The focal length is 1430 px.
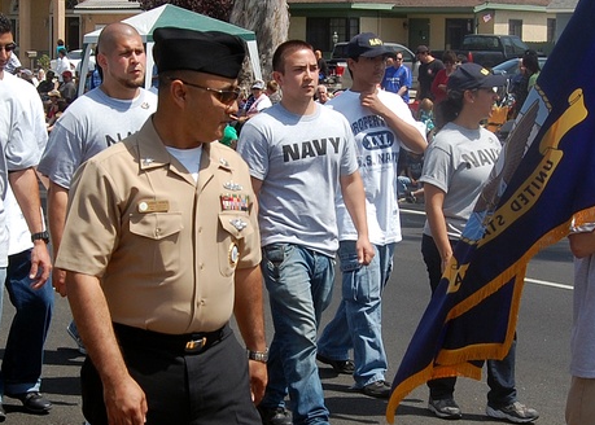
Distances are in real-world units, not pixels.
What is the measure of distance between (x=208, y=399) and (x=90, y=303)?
0.44 metres

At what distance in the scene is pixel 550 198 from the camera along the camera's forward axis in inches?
202

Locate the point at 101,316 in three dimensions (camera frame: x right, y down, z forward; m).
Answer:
(-0.54, 0.29, 3.90)

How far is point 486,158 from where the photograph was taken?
782 centimetres

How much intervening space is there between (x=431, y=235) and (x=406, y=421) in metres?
1.05

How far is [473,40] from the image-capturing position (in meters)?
48.3

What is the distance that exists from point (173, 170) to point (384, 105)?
388 cm

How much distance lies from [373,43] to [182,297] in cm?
385

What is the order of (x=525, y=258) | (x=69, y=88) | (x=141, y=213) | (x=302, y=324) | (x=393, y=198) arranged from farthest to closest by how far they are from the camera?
(x=69, y=88) > (x=393, y=198) > (x=302, y=324) > (x=525, y=258) > (x=141, y=213)

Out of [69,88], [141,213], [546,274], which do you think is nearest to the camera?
[141,213]

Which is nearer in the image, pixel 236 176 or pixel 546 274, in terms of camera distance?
pixel 236 176

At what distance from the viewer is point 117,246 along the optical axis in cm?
402

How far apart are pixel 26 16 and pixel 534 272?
184 feet

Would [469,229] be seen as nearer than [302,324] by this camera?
Yes

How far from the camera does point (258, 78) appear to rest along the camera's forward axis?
23400 millimetres

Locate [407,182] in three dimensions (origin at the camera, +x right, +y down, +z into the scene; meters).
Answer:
(1.47, -0.41, 19.19)

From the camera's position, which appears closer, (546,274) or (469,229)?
(469,229)

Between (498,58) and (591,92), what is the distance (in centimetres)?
3880

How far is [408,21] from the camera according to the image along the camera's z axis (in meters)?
64.3

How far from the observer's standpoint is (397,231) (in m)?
8.13

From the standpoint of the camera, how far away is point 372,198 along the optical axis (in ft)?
26.0

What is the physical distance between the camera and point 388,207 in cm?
801

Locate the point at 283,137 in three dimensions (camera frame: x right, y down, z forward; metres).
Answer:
(-0.07, -0.37, 7.08)
